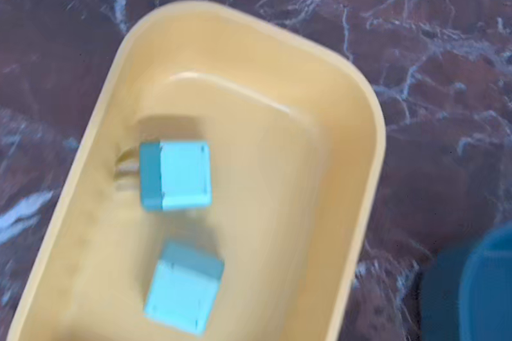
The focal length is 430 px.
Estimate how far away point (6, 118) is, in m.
0.298
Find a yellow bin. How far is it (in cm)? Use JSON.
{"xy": [354, 162], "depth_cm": 27.4}
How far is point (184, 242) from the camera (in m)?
0.295
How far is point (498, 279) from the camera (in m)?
0.315
